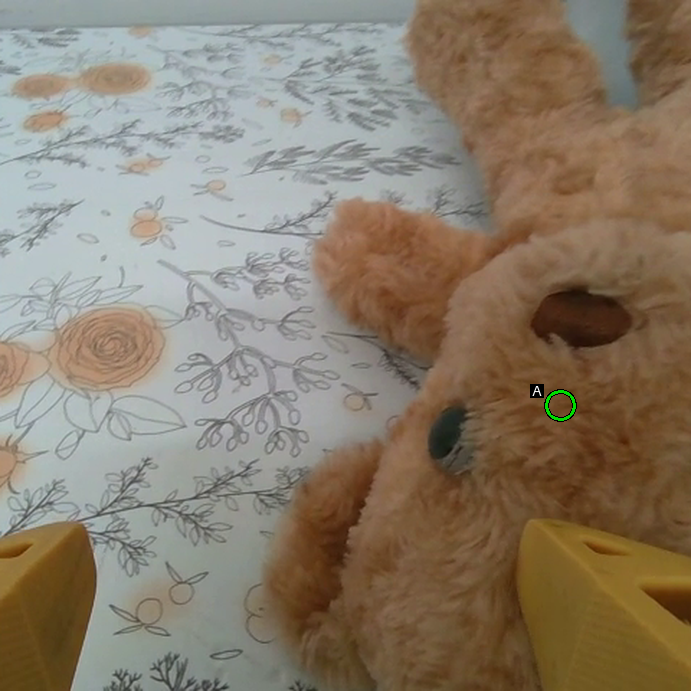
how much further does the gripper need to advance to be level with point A 0.017 meters
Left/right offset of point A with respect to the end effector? 0.046 meters right
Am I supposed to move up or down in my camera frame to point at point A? Up
